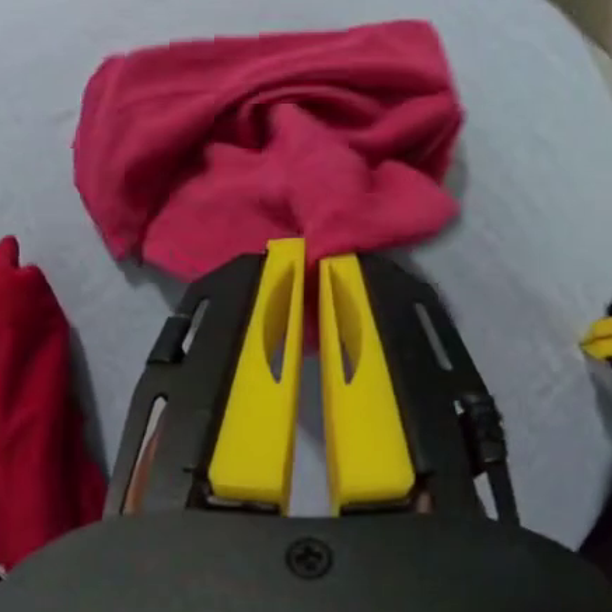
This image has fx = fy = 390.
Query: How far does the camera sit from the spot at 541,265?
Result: 218 mm
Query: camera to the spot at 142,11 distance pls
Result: 230 mm
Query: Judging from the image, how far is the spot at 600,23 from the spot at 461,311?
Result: 2439 mm
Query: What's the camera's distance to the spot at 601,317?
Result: 215 mm
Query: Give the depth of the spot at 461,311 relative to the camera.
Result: 208 mm
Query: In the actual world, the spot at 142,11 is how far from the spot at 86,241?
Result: 189 mm
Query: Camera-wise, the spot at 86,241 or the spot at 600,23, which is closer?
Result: the spot at 86,241
